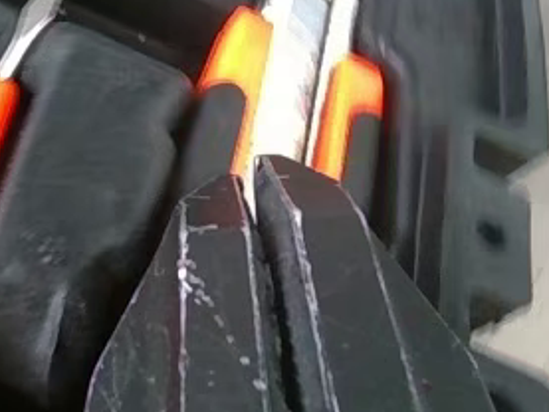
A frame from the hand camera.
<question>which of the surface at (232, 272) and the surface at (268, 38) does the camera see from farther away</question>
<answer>The surface at (268, 38).</answer>
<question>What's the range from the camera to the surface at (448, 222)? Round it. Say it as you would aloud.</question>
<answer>Eleven centimetres.</answer>
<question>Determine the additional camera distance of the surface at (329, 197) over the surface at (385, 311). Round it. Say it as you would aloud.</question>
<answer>Two centimetres.</answer>
